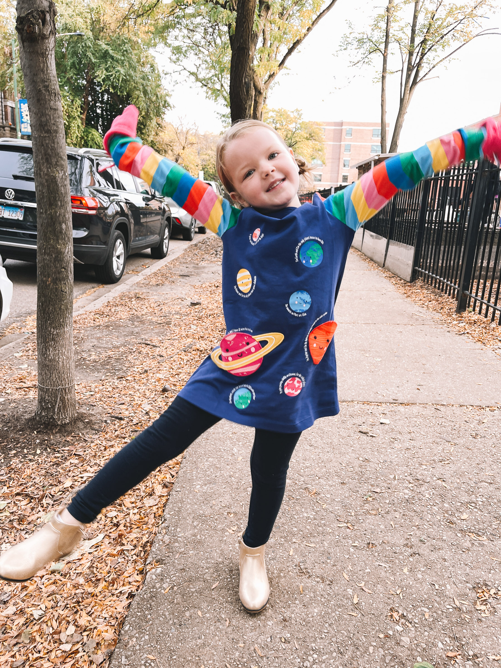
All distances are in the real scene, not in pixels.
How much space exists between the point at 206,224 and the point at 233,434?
5.44 ft

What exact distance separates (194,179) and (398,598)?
1654 millimetres

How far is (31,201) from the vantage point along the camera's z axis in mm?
6551

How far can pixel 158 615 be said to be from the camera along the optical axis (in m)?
1.69

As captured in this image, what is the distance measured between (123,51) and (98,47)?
1190mm

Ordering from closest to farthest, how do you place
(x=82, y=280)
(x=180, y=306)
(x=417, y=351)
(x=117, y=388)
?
1. (x=117, y=388)
2. (x=417, y=351)
3. (x=180, y=306)
4. (x=82, y=280)

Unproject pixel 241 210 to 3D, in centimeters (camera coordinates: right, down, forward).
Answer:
(-3, -41, 166)

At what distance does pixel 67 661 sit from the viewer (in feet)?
5.02

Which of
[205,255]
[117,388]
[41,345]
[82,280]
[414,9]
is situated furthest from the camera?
[414,9]

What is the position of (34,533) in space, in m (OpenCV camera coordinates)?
(-0.74, 0.68, 1.68)

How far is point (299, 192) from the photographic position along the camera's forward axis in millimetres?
2131

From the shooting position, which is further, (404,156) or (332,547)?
(332,547)

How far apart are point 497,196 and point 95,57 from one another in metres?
24.0

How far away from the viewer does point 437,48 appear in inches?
868

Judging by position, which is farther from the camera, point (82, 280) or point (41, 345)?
point (82, 280)

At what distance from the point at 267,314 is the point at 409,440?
6.06 ft

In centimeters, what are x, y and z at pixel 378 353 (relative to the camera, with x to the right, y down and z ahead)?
(119, 18, 461)

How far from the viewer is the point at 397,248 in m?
9.36

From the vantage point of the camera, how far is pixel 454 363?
436 cm

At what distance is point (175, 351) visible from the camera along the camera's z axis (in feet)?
14.8

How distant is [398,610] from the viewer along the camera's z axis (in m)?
1.74

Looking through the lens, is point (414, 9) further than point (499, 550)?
Yes

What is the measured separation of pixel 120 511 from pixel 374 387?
2.21 metres
